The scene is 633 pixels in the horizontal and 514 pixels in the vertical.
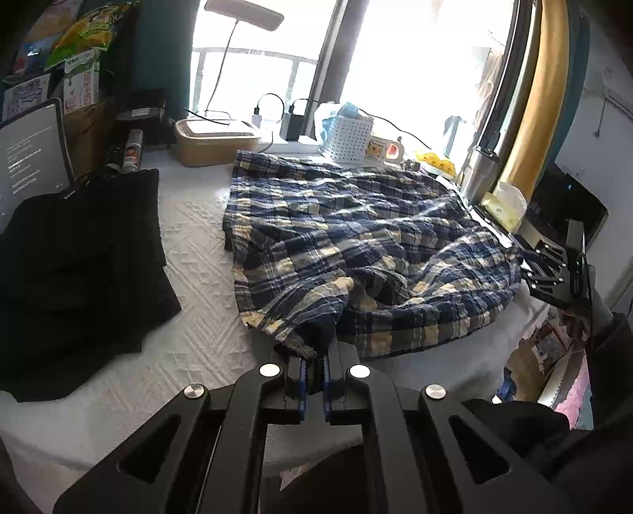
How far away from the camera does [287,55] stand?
4.689ft

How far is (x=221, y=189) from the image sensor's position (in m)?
0.33

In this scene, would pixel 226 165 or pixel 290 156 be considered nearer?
pixel 226 165

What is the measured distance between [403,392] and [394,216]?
0.33 meters

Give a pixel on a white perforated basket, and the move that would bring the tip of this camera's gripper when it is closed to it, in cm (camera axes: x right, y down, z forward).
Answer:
(348,138), offset (7.8, -31.4, 36.7)

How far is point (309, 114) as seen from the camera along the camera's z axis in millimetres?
579

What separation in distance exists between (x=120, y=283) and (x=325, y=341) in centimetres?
16.3

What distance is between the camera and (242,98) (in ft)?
5.28

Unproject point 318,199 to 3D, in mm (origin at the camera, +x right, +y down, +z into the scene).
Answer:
(5, -90, 340)

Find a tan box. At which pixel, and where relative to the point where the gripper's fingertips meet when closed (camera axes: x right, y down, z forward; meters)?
(214, 142), offset (-0.167, -0.234, 0.215)

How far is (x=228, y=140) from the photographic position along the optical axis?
1.178ft

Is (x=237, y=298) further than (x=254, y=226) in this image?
No

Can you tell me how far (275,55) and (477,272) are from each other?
82.50 inches

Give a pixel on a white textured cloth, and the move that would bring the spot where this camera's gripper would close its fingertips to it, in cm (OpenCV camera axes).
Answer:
[190, 301], offset (-10.2, -0.3, 5.0)

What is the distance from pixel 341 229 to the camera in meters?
0.27

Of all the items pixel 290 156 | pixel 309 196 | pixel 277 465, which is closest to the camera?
pixel 277 465

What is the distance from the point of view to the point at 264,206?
0.958ft

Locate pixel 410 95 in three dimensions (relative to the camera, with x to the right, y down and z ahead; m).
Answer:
(0.917, -1.599, 1.789)

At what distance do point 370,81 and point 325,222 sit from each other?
2.32 metres

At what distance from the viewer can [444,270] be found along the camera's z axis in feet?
0.82

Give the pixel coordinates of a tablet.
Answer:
[32, 158]
